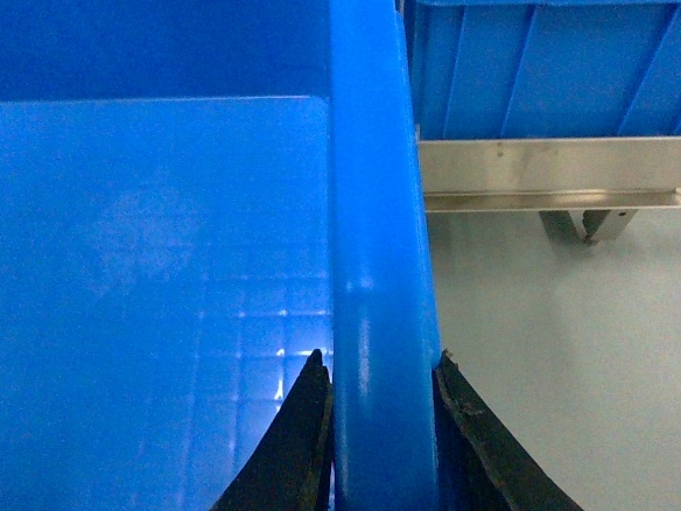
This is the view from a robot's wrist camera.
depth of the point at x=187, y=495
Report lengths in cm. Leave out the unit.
19.5
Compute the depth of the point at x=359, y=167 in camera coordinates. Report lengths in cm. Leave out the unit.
9.4
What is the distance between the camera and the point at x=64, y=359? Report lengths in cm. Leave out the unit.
23.7
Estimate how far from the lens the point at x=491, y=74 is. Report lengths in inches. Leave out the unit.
18.4
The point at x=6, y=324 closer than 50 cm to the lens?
Yes.
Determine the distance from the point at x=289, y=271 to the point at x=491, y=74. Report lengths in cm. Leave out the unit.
34.4
